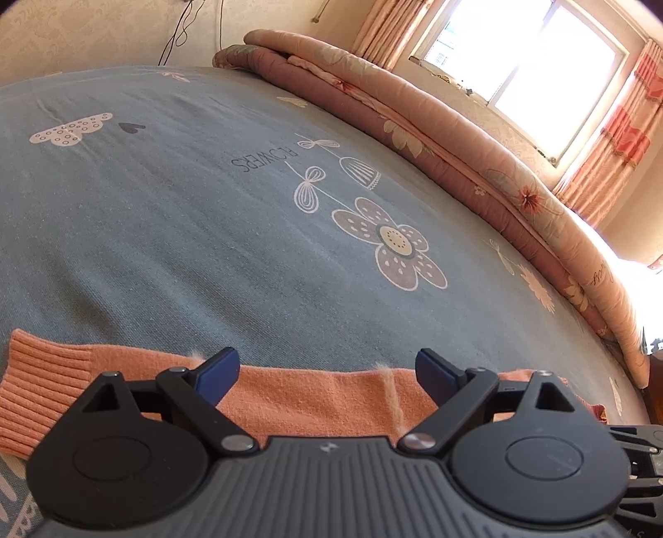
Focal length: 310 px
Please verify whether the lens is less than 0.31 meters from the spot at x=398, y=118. no
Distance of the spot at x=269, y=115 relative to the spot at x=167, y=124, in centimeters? roughly 24.5 centimeters
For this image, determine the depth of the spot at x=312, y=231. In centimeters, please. roughly 32.7 centimeters
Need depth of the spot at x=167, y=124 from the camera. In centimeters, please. roughly 35.6 centimeters
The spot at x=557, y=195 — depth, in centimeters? roughly 171.3 centimeters
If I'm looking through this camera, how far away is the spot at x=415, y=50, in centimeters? roughly 181.9 centimeters
